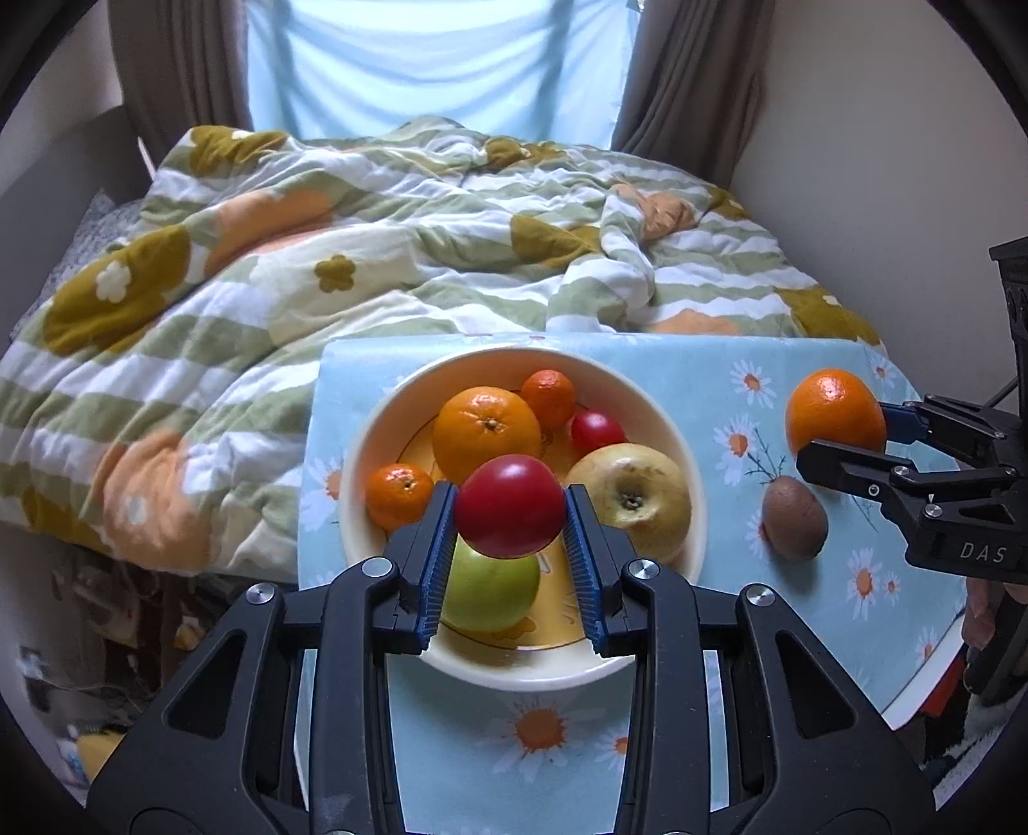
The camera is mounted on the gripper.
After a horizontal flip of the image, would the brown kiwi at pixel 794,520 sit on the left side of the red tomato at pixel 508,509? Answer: yes
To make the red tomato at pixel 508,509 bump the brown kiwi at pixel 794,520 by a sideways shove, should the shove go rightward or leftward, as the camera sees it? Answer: rightward
